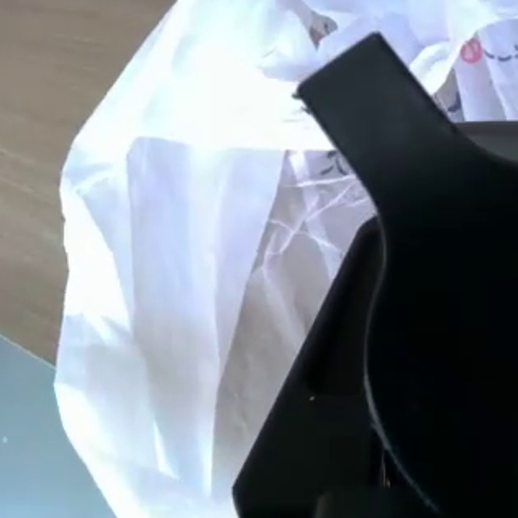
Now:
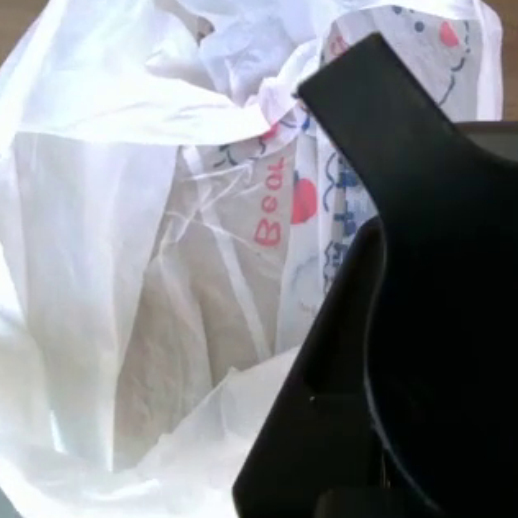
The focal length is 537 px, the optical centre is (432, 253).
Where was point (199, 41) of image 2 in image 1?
[317, 41]
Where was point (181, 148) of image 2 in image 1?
[287, 153]
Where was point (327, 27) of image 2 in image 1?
[469, 33]
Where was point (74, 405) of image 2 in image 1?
[175, 417]
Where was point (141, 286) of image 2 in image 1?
[243, 297]
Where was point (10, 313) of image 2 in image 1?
[118, 322]
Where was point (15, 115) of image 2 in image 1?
[130, 122]
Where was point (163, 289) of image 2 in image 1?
[265, 302]
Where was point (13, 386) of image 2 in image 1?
[119, 396]
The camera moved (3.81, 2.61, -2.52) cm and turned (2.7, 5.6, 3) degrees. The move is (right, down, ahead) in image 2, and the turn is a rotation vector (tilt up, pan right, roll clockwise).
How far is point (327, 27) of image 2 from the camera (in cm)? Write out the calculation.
Match in image 1: (469, 33)
Lens distortion: small
Corrected for the turn = (469, 33) rotated by (-2.7, -5.6, -3) degrees = (406, 62)
Shift in x = 406 - 327 = 79 px
Pixels from centre = 406 - 432 = -26 px
Depth = (focal length * move right - pixels from centre * move ahead) / shift = (537 * 3.81 - (-26) * (-2.52)) / 79 = (2045.97 - 65.52) / 79 = 1980.45 / 79 = 25.1 cm
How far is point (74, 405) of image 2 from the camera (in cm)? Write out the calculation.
Match in image 1: (175, 417)
Lens distortion: small
Corrected for the turn = (175, 417) rotated by (-2.7, -5.6, -3) degrees = (113, 471)
Shift in y = 471 - 405 = 66 px
Pixels from centre = 471 - 253 = 218 px
Depth = (focal length * move down - pixels from centre * move ahead) / shift = (537 * 2.61 - 218 * (-2.52)) / 66 = (1401.57 - (-549.36)) / 66 = 1950.93 / 66 = 29.6 cm
